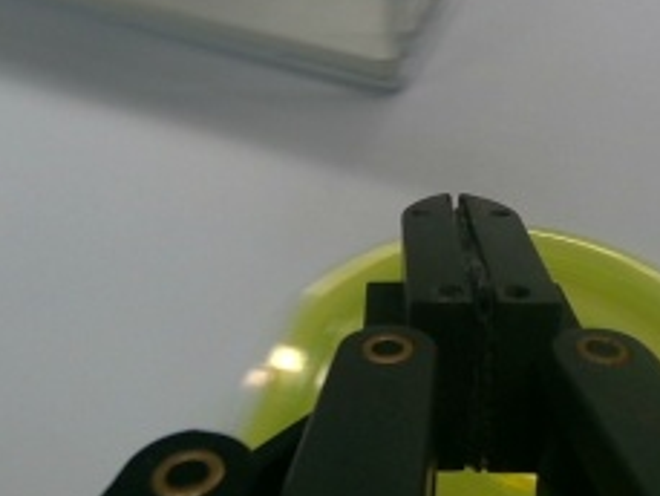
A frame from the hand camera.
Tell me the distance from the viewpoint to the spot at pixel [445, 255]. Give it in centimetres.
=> Roughly 9.1 centimetres.
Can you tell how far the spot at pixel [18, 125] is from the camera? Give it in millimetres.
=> Roughly 273 millimetres.
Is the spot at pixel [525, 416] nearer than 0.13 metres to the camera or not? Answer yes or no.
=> Yes.
